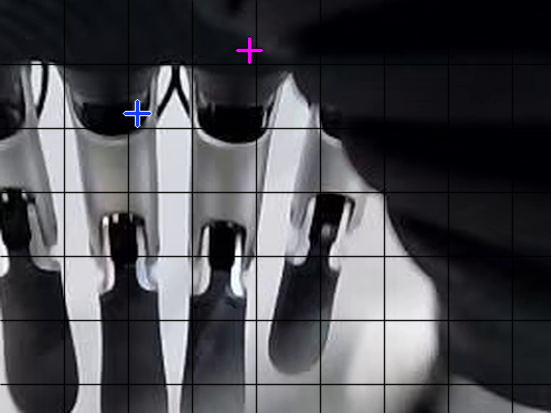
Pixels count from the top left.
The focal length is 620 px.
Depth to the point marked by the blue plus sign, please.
Roughly 13.0 cm.
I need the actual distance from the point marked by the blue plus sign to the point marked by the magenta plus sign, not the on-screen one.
Roughly 5.0 cm.
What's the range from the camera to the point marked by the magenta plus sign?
Roughly 8.7 cm.
